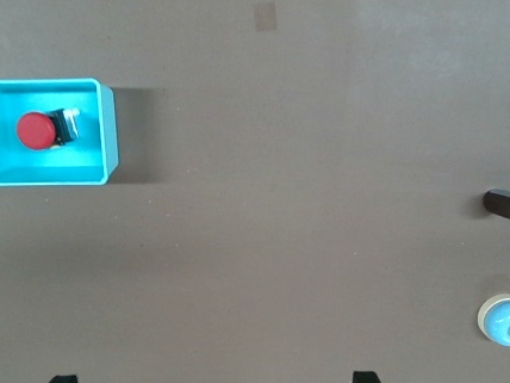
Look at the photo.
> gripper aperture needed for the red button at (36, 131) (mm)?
38 millimetres.
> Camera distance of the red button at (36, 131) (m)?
0.464 metres.
